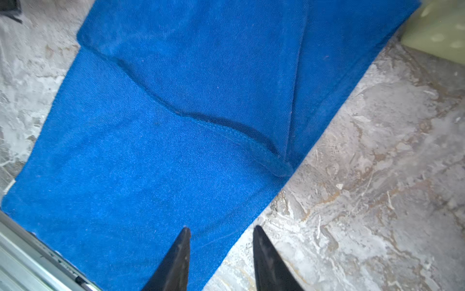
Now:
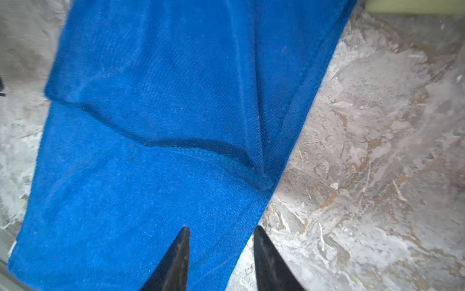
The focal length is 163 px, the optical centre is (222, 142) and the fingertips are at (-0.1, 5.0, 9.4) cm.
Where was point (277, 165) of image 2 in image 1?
[295, 159]
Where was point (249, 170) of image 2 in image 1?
[275, 156]
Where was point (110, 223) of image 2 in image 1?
[122, 181]
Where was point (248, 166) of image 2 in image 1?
[274, 153]
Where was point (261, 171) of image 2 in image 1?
[283, 160]
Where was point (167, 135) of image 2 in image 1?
[199, 109]
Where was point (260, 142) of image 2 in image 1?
[288, 134]
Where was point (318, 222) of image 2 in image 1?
[318, 214]
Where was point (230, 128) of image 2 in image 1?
[261, 116]
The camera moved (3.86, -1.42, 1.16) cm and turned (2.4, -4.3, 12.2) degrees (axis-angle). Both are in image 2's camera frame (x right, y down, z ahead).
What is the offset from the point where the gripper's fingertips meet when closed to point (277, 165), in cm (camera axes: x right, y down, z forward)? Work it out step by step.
Same point in image 1: (295, 159)
Lens distortion: small
Without the rotation = (295, 159) rotated by (-2.4, 4.3, -12.2) degrees = (313, 149)
Parallax in x = 313 - 277 = 36 px
Pixels from centre = 313 - 222 = 91 px
Depth = (focal length * move right - pixels from centre * move ahead) / parallax = (163 * 3.86 - 91 * 1.16) / 36 = (629.18 - 105.56) / 36 = 523.62 / 36 = 14.5 cm
Right of the camera = (x - centre x) * depth / focal length = (277 - 222) * 14.5 / 163 = 4.9 cm
Down from the camera = (y - centre y) * depth / focal length = (165 - 142) * 14.5 / 163 = 2.0 cm
From the fingertips = (right, down, depth) - fingertips = (4.9, 2.0, 14.5) - (-0.1, 5.0, 9.4) = (5.0, -3.0, 5.1) cm
Would the fingertips close on that exact spot? no
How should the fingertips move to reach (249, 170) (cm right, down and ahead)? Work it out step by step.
Same point in image 1: (275, 156)
Lens distortion: small
Without the rotation = (275, 156) rotated by (-2.4, 4.3, -12.2) degrees = (292, 150)
Parallax in x = 292 - 249 = 43 px
Pixels from centre = 292 - 222 = 70 px
Depth = (focal length * move right - pixels from centre * move ahead) / parallax = (163 * 3.86 - 70 * 1.16) / 43 = (629.18 - 81.2) / 43 = 547.98 / 43 = 12.7 cm
Right of the camera: about 2.1 cm
Down from the camera: about 2.0 cm
From the fingertips = (right, down, depth) - fingertips = (2.1, 2.0, 12.7) - (-0.1, 5.0, 9.4) = (2.2, -3.0, 3.3) cm
Would the fingertips close on that exact spot? no
